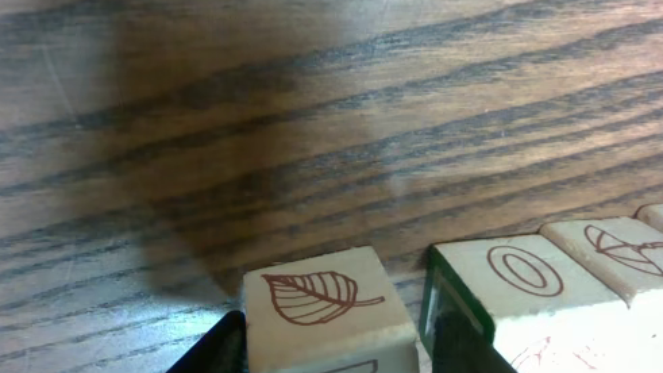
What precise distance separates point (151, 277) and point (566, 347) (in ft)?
0.289

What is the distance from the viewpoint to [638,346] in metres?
0.091

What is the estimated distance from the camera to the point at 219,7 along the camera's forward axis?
7.8 centimetres

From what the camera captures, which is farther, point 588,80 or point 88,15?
point 588,80

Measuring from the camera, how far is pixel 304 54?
0.084 metres

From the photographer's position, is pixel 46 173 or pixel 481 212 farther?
pixel 481 212

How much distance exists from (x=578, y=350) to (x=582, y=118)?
52mm

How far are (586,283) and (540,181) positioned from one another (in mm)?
26

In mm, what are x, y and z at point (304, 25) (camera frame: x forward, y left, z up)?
(82, 5, 30)

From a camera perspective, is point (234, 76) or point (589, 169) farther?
point (589, 169)

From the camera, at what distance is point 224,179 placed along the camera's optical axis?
91 mm

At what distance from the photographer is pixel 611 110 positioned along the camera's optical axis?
4.08 inches

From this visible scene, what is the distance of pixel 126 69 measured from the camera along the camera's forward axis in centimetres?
7.9

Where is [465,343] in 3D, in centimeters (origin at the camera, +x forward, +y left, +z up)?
(7.8, -2.4, -2.8)

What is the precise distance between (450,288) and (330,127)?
46 millimetres

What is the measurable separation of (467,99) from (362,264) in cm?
4.3

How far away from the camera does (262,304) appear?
0.290ft

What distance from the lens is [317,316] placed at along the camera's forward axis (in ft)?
0.273

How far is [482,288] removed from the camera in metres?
0.092

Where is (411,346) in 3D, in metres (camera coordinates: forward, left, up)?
(0.078, -0.014, -0.028)
